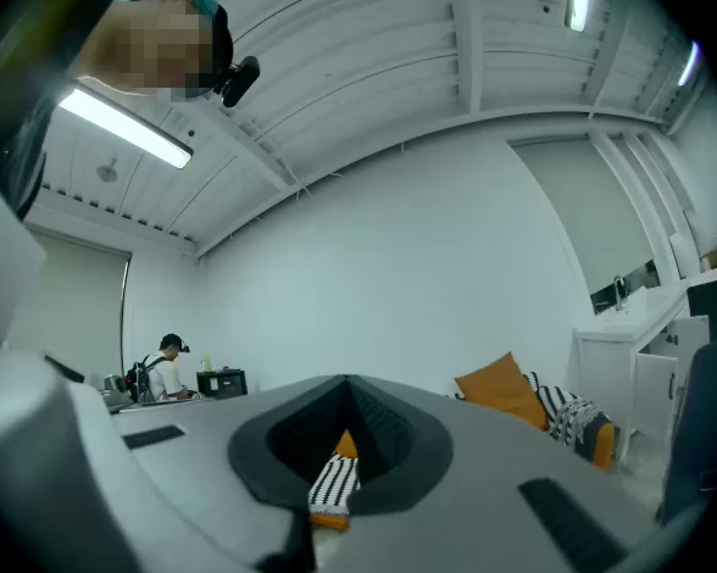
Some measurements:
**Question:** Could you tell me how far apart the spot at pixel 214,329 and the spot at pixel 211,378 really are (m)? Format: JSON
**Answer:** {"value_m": 0.99}

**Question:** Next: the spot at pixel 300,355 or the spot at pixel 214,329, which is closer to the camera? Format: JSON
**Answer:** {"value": "spot at pixel 300,355"}

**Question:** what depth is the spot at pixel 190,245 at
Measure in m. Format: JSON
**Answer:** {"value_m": 2.23}

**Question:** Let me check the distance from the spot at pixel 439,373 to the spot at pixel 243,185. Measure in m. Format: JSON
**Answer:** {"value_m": 2.55}

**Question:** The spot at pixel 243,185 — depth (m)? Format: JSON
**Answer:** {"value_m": 1.69}

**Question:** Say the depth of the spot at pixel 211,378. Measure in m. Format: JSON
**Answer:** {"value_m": 1.33}

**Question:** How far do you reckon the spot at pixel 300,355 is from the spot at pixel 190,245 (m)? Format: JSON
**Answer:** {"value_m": 2.55}

